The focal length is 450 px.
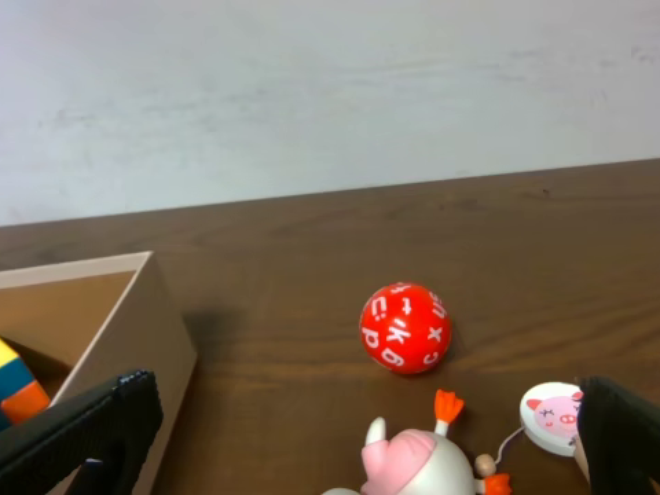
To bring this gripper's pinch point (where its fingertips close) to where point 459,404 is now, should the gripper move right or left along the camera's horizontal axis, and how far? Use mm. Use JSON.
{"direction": "right", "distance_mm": 72}

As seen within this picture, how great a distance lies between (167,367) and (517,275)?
297 mm

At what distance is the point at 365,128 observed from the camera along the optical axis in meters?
0.572

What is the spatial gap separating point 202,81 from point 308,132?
142 millimetres

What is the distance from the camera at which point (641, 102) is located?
1.709 ft

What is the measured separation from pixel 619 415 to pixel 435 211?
1.490 ft

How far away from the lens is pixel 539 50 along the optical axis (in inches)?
19.82

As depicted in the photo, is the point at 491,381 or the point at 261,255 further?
the point at 261,255

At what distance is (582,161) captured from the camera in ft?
1.858

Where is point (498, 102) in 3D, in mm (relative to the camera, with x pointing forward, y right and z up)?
(539, 210, 181)

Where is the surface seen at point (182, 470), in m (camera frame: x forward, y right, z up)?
(0.284, -0.092, -0.139)

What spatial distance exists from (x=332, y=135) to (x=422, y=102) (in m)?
0.123

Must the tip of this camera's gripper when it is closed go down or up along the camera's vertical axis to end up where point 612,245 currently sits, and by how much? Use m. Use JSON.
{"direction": "up", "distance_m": 0.036}

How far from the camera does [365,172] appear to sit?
0.603m

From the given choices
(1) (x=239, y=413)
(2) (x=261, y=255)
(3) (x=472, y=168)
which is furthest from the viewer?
(3) (x=472, y=168)

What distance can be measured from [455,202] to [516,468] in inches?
13.43

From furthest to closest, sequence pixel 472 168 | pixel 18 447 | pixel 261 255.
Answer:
pixel 472 168 > pixel 261 255 > pixel 18 447

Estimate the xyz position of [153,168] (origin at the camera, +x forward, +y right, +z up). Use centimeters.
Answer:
(62.9, -24.1, 10.9)

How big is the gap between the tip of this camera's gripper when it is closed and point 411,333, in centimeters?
19.2

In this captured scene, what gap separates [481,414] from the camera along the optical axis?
0.277m

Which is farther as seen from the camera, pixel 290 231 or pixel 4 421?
pixel 290 231

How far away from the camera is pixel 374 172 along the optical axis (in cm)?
60.2

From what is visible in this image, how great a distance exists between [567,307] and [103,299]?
0.353m

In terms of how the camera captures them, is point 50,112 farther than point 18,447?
Yes

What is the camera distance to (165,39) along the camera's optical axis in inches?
21.25

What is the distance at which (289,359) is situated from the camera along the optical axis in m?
0.352

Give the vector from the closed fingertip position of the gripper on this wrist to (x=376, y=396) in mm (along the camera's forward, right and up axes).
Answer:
(211, 25, -68)
